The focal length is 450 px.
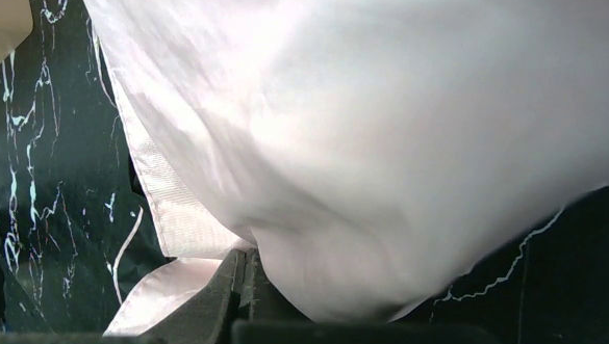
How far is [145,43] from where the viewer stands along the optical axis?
0.526 feet

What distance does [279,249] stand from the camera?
132 mm

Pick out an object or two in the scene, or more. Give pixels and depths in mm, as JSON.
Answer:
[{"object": "umbrella", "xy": [411, 108], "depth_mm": 105}]

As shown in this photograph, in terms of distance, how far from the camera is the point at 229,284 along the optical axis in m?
0.108

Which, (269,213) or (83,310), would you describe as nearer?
(269,213)

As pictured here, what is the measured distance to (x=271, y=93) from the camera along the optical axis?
12.7 cm

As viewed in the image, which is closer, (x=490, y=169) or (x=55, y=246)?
(x=490, y=169)

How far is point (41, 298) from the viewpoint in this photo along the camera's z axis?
295 mm

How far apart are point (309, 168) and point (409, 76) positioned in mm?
33

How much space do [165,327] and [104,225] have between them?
0.160 meters

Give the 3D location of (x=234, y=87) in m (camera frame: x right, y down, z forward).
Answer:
(-0.021, -0.025, 0.137)

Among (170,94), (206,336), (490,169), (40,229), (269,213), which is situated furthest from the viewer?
(40,229)

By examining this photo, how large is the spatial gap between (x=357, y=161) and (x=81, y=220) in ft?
0.612

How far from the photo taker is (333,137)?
11.5 cm

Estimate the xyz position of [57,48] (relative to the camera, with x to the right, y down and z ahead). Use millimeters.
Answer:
(-128, -64, 228)

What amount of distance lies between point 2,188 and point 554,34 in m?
0.352

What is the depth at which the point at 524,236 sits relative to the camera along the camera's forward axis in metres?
0.102

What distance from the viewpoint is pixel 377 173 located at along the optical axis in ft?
0.358
